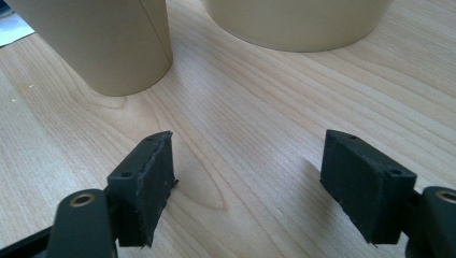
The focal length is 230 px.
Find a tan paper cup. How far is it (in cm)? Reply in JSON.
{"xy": [290, 25], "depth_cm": 13.0}
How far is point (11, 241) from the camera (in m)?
0.092
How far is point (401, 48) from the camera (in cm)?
14.7
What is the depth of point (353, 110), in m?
0.123
